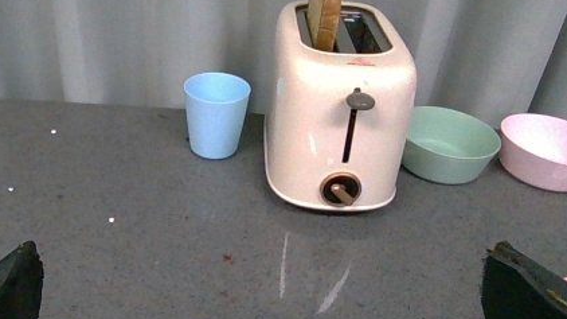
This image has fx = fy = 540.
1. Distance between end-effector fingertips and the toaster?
0.401 metres
